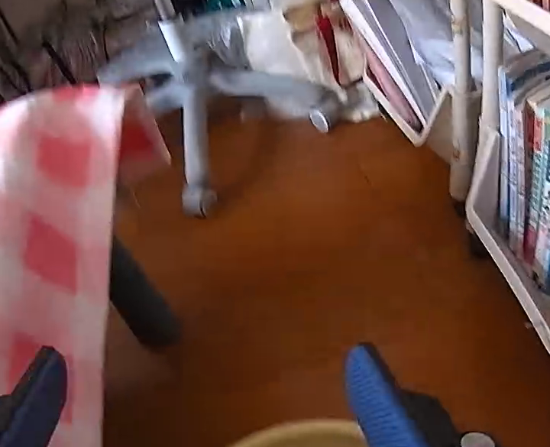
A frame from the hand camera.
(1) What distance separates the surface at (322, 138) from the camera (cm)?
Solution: 94.7 cm
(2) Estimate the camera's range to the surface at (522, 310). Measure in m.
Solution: 0.589 m
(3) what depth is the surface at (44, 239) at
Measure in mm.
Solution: 328 mm
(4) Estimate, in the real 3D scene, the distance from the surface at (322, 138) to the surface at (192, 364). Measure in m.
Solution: 0.523 m
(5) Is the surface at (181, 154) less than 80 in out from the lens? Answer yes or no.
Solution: yes
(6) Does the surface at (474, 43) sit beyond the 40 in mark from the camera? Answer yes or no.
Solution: no
